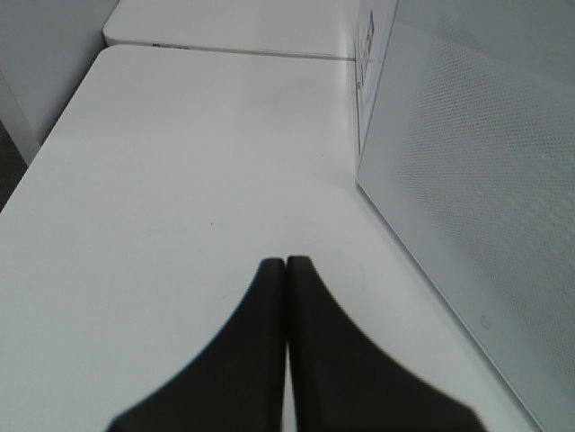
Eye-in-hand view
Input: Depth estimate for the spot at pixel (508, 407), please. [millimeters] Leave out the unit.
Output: 322
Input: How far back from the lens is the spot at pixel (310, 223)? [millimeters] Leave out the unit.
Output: 427
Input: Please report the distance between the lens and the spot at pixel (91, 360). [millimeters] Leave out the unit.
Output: 333
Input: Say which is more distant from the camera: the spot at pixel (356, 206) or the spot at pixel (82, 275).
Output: spot at pixel (356, 206)
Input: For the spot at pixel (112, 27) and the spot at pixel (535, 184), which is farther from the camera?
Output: spot at pixel (112, 27)
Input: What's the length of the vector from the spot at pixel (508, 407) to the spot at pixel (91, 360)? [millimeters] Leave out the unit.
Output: 307
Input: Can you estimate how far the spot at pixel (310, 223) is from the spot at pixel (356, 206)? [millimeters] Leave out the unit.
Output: 52
